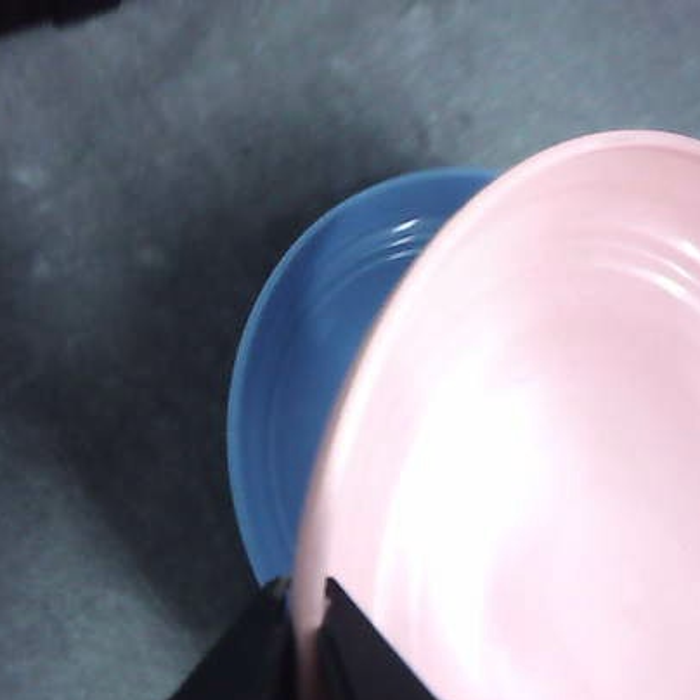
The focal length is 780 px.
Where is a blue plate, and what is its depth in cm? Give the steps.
Location: (317, 304)
Endpoints: (235, 509), (407, 175)
Apparent size = sqrt((407 - 235)^2 + (509 - 175)^2) = 376 px
Actual size ≈ 12.2 cm
Depth = focal length * actual size / apparent size = 780 * 12.2 / 376 = 25.3 cm
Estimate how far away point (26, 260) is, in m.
0.244
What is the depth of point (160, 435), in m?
0.248
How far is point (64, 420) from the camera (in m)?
0.238
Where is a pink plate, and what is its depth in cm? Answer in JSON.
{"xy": [576, 498], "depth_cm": 15.8}
